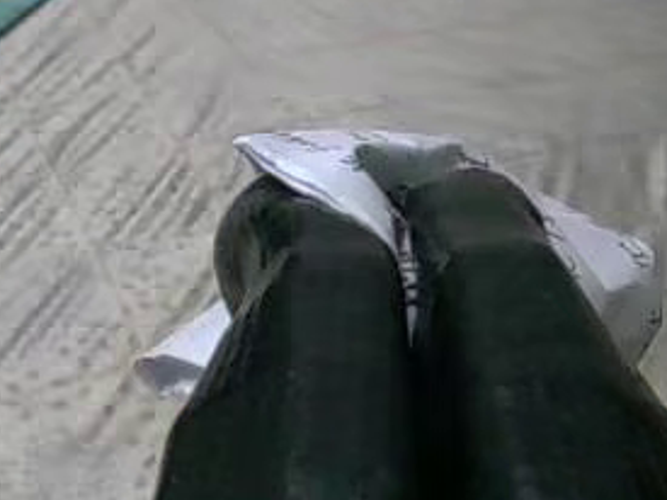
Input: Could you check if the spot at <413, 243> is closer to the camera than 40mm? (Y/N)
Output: N
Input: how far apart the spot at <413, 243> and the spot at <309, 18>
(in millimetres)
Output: Approx. 826mm
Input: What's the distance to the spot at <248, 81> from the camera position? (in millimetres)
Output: Approx. 798mm
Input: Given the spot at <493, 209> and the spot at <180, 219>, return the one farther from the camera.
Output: The spot at <180, 219>
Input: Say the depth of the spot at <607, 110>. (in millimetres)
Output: Approx. 819mm
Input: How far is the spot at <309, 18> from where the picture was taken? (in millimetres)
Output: Approx. 885mm
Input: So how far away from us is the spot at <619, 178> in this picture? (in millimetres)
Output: Approx. 751mm
